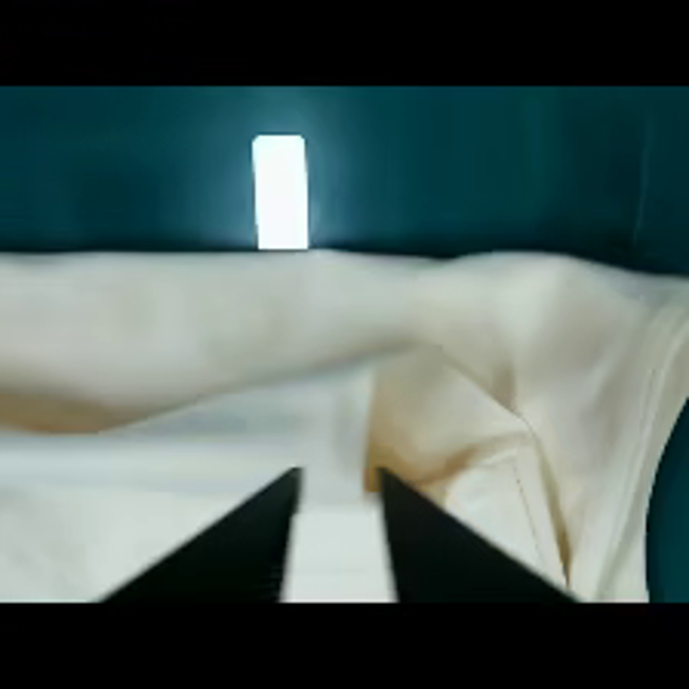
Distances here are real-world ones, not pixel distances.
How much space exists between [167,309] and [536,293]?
5.35 inches

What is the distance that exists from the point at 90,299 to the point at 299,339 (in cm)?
8.4

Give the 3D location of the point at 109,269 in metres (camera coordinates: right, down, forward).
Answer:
(-0.073, -0.044, 0.271)

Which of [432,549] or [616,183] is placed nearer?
[432,549]

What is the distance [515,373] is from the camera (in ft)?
0.831

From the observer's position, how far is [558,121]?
235mm

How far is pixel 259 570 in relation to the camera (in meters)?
0.124

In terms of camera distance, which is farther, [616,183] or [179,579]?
[616,183]

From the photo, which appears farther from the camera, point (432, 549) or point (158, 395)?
point (158, 395)

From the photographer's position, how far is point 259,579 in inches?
4.91

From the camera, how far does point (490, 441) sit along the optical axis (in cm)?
25.7

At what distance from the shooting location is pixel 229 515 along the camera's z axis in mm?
138

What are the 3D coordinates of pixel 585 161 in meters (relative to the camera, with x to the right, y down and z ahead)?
(0.096, -0.074, 0.236)

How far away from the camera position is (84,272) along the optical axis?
27.3 cm

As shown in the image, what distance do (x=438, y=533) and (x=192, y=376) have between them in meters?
0.170

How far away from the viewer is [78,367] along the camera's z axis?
287 millimetres

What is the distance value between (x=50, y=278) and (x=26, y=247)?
0.073 ft

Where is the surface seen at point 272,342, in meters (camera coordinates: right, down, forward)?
(-0.010, -0.015, 0.270)

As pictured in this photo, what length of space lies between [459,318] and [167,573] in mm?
168

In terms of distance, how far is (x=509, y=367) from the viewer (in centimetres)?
25.3

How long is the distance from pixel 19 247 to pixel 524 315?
199 millimetres
